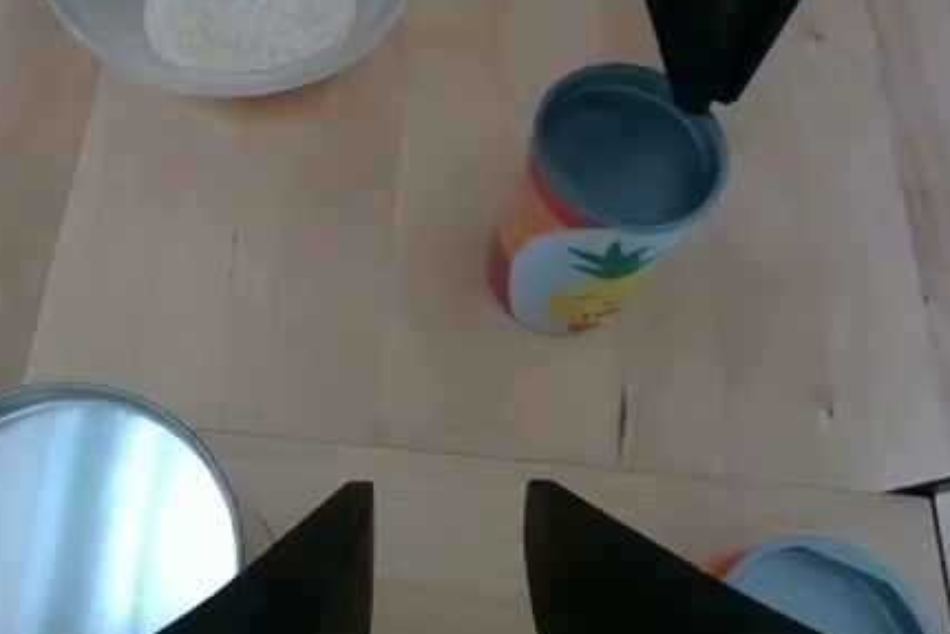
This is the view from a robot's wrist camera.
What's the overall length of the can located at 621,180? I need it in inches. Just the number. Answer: 3.8
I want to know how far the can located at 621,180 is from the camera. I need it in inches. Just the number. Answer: 8.9
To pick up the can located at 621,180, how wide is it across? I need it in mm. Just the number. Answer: 55
